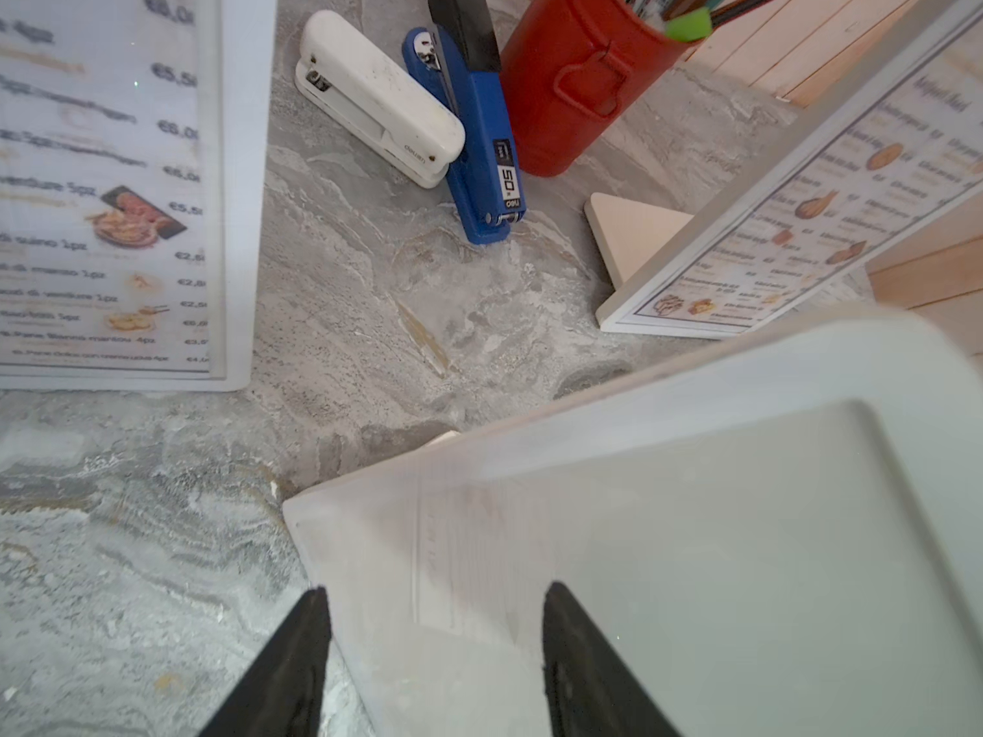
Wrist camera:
Question: The white stapler at 352,81: which way does the red pen pot at 586,57 have to move to get there, right or left?
Answer: Left

Question: Out of reach or not: with a 3in straight-line reach from the fingertips, is the menu holder at 45,176 out of reach?
Answer: Yes

Question: Assuming the fingertips can cover 5in in a straight line, is the blue stapler at 452,60 too far for them to reach?
Answer: Yes

Question: So to get the menu holder at 45,176 to the red pen pot at 586,57, are we moving it closer to the camera or farther from the camera?
Answer: Farther

Question: If a person carried the white stapler at 352,81 to the menu holder at 45,176, would they be moving it farther from the camera or closer to the camera?
Answer: Closer

